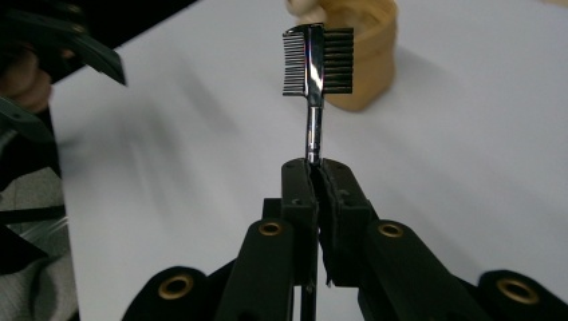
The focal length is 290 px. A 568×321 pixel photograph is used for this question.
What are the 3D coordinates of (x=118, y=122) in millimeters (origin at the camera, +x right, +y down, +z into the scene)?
(-204, -47, 359)

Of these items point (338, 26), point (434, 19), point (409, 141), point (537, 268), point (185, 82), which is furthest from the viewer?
point (185, 82)

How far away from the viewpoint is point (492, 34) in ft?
0.91

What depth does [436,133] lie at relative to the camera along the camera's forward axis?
0.23m

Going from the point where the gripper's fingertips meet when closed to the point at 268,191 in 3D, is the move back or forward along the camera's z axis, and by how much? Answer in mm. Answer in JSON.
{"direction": "forward", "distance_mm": 131}

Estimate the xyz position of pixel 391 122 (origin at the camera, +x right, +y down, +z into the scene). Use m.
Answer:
(0.092, -0.032, 0.247)

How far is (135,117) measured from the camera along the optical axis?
1.165ft

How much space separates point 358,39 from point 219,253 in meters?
0.19

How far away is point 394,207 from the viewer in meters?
0.21

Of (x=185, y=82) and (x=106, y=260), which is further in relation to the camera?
(x=185, y=82)

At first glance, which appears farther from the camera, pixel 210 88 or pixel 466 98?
pixel 210 88

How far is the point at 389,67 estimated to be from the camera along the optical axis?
243mm

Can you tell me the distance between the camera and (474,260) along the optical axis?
6.89 inches

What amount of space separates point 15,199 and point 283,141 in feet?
5.42

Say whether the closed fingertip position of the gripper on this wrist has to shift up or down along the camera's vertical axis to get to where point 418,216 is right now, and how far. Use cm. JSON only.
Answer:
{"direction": "down", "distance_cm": 3.2}

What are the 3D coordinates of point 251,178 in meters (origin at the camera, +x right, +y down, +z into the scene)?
(-0.028, 0.016, 0.256)

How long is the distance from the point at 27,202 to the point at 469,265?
1.71 m

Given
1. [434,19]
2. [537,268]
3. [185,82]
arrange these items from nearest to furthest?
[537,268], [434,19], [185,82]

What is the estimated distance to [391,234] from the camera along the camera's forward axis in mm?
67

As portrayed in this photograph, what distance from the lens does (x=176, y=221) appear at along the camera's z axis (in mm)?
253

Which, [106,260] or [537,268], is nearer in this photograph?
[537,268]

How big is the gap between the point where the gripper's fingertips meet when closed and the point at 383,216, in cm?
11.7

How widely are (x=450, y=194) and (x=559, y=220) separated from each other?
0.191 feet

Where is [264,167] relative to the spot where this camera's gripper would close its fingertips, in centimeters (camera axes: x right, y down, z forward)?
(-2.6, 0.0, 14.6)

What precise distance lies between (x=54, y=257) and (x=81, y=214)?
0.23 meters

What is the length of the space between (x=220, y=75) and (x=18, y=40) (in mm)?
183

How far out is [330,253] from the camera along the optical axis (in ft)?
0.25
